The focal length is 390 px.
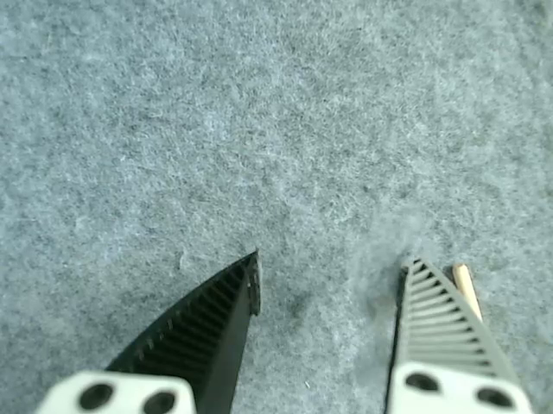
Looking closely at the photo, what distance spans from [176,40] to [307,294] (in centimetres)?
10.7

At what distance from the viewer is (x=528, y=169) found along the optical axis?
0.153 meters

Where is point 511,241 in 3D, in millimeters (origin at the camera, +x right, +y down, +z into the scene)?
(94, 13, 157)

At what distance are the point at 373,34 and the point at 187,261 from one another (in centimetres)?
11.0

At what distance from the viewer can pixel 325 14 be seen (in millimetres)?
140

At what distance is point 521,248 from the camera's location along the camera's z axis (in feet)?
0.518

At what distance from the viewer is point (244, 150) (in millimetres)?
147

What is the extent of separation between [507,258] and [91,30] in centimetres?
18.0

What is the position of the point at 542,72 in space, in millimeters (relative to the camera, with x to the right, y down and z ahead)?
(100, -51, 147)

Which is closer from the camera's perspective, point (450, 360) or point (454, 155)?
point (450, 360)

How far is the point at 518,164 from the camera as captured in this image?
152mm

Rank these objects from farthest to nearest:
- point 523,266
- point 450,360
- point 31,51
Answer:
1. point 523,266
2. point 31,51
3. point 450,360

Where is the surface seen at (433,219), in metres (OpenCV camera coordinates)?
(0.062, 0.005, 0.154)

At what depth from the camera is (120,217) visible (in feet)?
0.489

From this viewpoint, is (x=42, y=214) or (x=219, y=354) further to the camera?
(x=42, y=214)

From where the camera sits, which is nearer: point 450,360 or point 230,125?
point 450,360

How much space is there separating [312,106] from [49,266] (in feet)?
0.386

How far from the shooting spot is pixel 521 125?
150 millimetres

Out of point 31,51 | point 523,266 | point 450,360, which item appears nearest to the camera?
point 450,360

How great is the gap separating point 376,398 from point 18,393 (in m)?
0.148

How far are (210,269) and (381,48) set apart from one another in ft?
0.345

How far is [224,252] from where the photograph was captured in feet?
0.501

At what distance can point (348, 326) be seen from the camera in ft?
0.523
